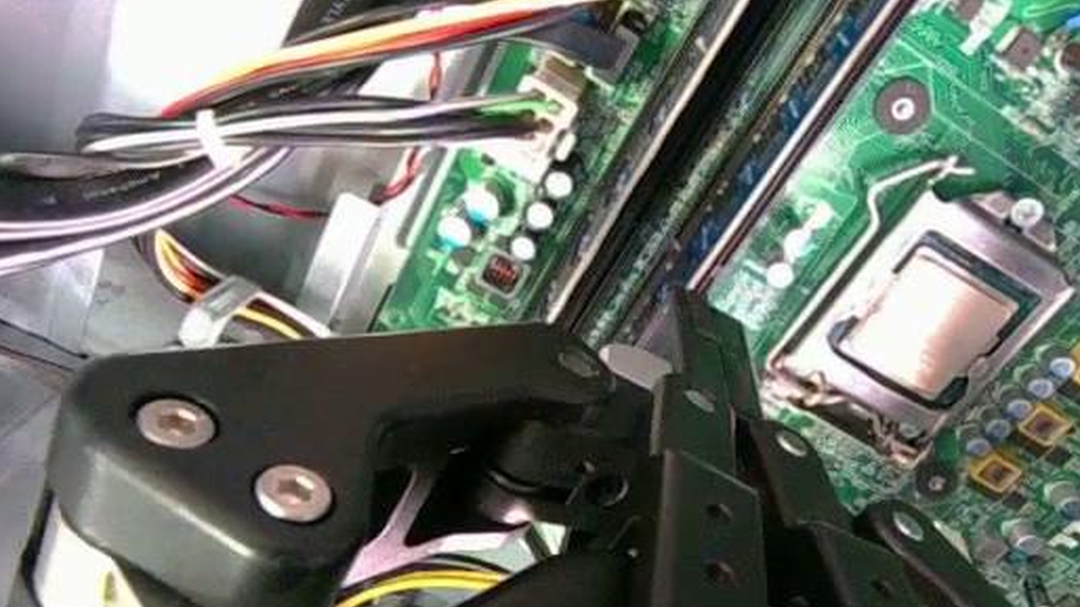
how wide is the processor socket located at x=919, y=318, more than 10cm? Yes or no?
No
